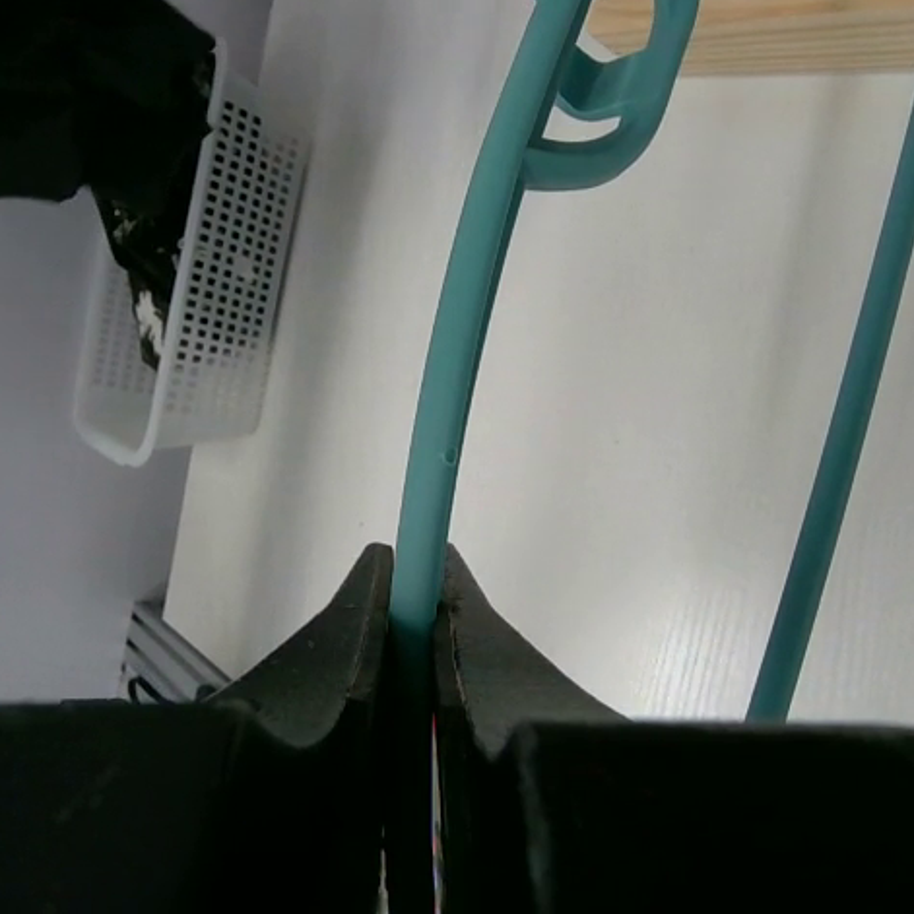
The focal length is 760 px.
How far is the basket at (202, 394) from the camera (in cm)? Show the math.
True size ≈ 29.7 cm
Edge pixels: (158, 447), (226, 67)
Size in the image = √((226 - 158)² + (447 - 67)²) = 386 px
Depth = focal length × true size / size in the image = 760 × 29.7 / 386 = 58.5 cm
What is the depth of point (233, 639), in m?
0.664
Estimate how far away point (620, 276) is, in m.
0.391
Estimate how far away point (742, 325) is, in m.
0.336
